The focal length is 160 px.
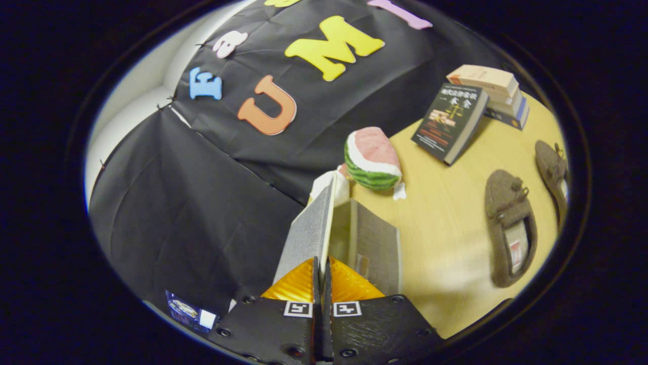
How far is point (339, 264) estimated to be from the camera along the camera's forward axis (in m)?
0.122

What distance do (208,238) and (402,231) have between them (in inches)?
38.21

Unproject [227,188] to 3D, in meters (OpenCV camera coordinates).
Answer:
(-0.630, 0.027, 0.871)

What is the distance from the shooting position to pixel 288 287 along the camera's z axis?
0.086 meters

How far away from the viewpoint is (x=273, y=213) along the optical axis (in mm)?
1001

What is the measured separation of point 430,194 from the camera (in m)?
0.343

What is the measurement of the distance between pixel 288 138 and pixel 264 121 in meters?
0.179

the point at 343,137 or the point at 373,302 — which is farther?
the point at 343,137

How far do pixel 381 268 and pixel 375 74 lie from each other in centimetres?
74.1

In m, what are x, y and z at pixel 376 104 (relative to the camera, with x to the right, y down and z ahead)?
(0.206, -0.399, 0.601)

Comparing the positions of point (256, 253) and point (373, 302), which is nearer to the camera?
point (373, 302)

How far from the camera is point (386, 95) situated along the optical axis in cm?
56.0

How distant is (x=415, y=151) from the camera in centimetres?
47.3

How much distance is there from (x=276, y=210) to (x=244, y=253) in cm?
38.5

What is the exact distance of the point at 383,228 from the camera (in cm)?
28.5

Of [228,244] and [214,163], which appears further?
[214,163]

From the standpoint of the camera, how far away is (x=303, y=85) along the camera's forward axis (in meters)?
0.600
